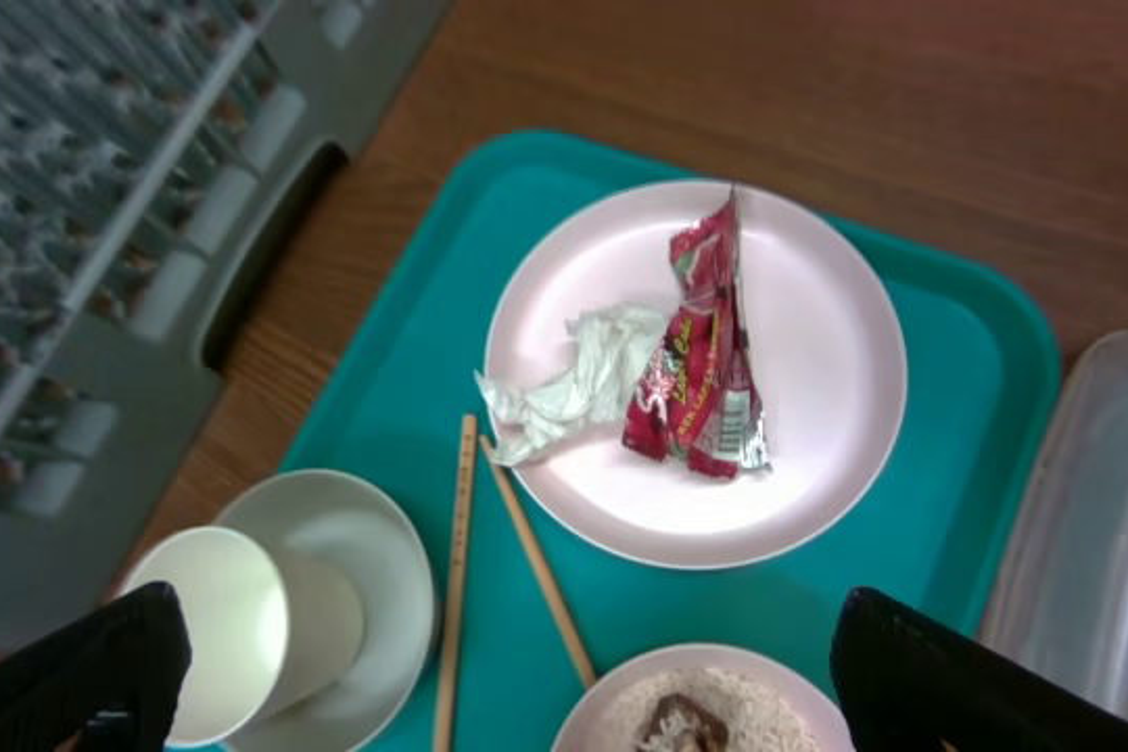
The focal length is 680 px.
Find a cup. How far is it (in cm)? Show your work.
Position in the image: (272, 608)
Edges: (220, 529), (276, 711)
Size in pixels = √((276 - 220)² + (711 - 529)²) = 190 px
Physical size ≈ 7.0 cm
Distance from the camera = focal length · physical size / size in pixels = 680 · 7.0 / 190 = 25.1 cm
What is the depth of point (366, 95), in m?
0.417
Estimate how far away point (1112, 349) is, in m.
0.290
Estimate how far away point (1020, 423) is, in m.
0.287
